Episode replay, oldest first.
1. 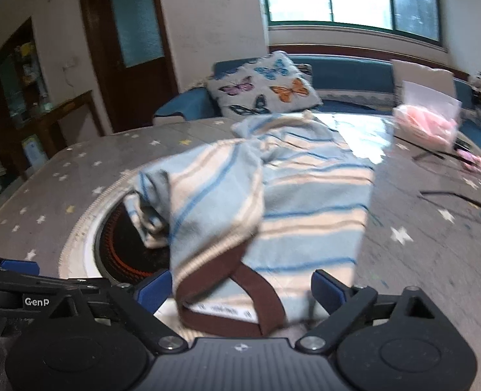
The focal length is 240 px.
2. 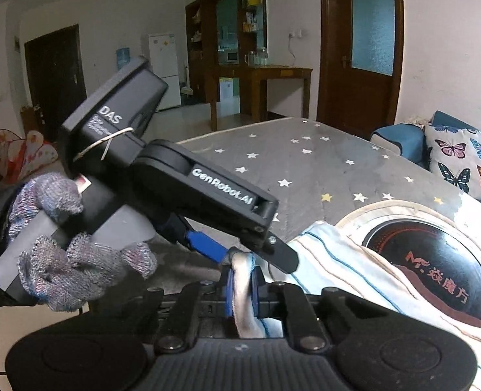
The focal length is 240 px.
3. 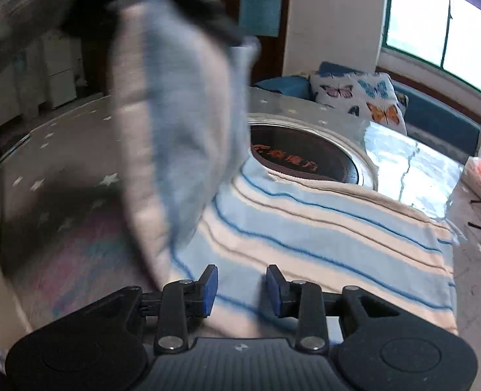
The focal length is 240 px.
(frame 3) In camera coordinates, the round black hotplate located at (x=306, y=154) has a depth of thirty-five centimetres.
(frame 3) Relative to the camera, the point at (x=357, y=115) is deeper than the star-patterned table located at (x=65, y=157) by ninety-eight centimetres.
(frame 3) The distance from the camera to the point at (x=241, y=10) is two hundred eight centimetres.
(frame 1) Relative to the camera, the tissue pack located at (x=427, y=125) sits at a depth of thirty-three centimetres.
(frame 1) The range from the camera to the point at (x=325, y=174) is twenty-six centimetres.
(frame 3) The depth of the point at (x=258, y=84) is one hundred thirty centimetres.
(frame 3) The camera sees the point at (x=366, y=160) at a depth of thirty-five centimetres.
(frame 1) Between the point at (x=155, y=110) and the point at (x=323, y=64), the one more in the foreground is the point at (x=323, y=64).
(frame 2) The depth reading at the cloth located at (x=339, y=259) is twenty-five centimetres.
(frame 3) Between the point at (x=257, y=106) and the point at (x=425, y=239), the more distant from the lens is the point at (x=257, y=106).
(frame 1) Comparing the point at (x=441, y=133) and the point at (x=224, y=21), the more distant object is the point at (x=224, y=21).
